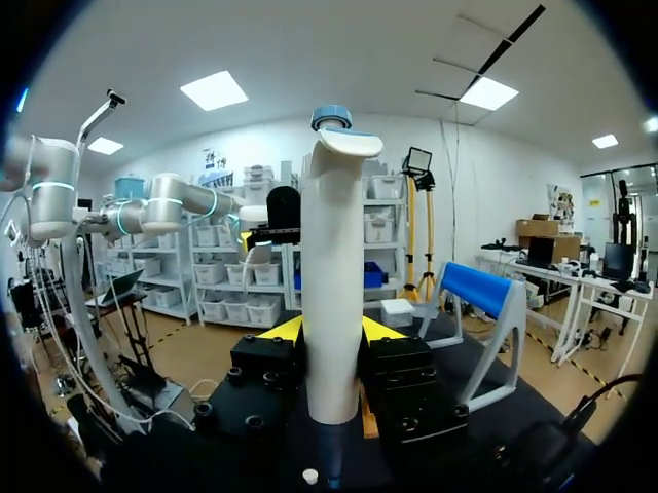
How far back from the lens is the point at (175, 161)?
2.59 m
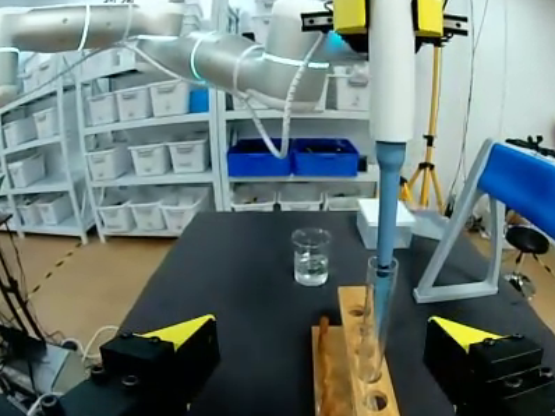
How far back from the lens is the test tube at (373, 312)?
0.19 m
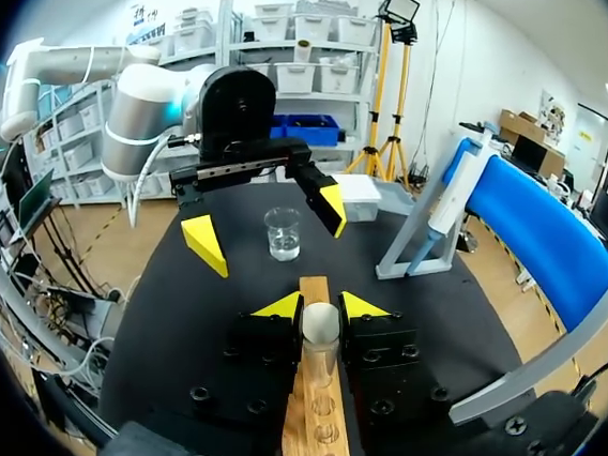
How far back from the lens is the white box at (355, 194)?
0.51 m
